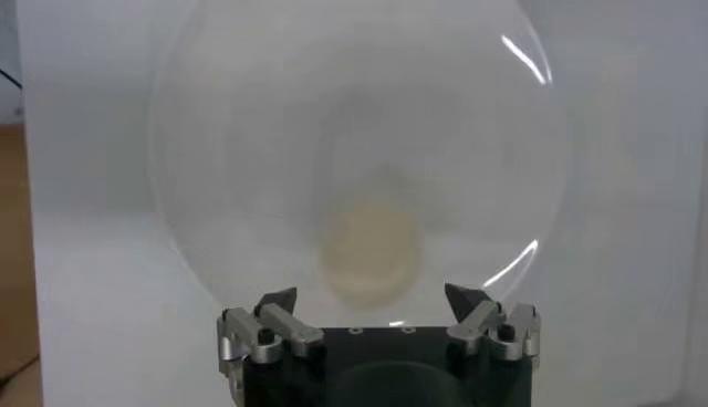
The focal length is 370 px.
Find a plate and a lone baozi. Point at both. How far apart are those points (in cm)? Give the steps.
Plate: pixel (222, 167), depth: about 26.1 cm
Lone baozi: pixel (371, 249), depth: about 29.1 cm
Gap across the image: about 12.4 cm
Depth gap = 29.1 - 26.1 = 3.0 cm
Distance = sqrt(gap across the image^2 + depth gap^2) = sqrt(12.4^2 + 3.0^2) = 12.8 cm
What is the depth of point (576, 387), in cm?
35.6
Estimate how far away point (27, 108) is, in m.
0.24
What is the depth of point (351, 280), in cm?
29.0
